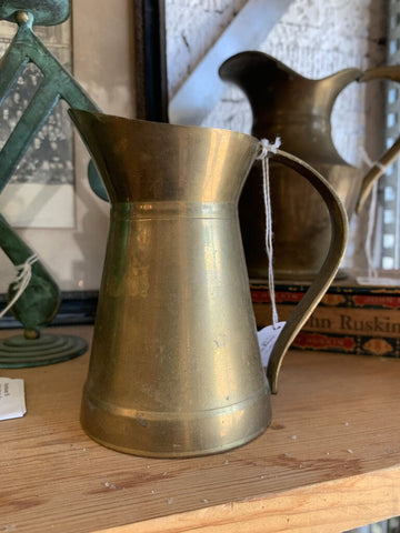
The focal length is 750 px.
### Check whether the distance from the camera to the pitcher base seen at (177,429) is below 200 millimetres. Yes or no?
no

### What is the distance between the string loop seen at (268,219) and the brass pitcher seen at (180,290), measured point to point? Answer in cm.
About 5.4 centimetres apart.

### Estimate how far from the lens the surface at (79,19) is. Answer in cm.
46.0 centimetres.

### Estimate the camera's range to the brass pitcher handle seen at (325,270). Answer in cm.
It's 30.4 centimetres away.

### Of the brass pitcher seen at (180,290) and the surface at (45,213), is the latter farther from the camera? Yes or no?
yes

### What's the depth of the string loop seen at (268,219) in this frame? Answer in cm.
Close to 31.0 centimetres.

